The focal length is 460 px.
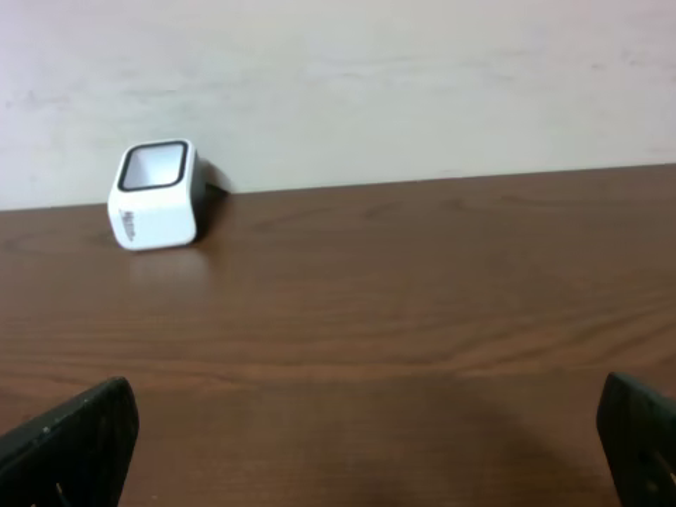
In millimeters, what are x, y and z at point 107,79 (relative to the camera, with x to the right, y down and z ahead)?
(-272, -207, 554)

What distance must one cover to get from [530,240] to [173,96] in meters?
0.442

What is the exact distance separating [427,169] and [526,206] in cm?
13.8

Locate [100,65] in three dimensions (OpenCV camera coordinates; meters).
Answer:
(-0.277, -0.221, 0.546)

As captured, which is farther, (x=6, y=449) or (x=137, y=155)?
(x=137, y=155)

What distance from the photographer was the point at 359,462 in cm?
26.3

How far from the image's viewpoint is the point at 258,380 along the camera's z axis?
0.328 m

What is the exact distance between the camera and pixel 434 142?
0.566 m

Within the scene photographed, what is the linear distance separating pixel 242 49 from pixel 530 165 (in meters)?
0.378

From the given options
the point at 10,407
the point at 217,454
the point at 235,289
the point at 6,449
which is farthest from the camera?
the point at 235,289

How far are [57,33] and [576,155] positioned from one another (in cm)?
63.6

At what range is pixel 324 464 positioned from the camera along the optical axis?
0.265 metres

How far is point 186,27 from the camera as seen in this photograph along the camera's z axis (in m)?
0.517

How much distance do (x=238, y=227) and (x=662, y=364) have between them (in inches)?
16.74

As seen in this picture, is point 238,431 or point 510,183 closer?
point 238,431

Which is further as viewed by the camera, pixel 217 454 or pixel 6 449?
pixel 217 454

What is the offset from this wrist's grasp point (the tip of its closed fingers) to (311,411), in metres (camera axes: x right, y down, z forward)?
(-0.021, 0.069, 0.204)

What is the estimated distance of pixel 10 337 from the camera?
0.408m

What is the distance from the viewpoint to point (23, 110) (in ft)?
1.908

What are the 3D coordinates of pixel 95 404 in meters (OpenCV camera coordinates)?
(-0.043, 0.027, 0.083)

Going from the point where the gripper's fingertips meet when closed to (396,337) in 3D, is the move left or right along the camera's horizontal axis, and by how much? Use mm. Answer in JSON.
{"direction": "right", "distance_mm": 40}

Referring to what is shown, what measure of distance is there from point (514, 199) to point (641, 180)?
0.525 feet

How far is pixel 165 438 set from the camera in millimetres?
295

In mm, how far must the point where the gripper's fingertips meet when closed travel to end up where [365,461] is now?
190

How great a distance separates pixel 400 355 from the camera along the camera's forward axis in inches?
13.08

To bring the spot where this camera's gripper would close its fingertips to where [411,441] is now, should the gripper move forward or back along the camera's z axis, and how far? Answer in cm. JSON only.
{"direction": "forward", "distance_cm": 17.5}

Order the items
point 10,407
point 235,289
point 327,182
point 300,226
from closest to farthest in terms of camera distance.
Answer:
point 10,407 → point 235,289 → point 300,226 → point 327,182
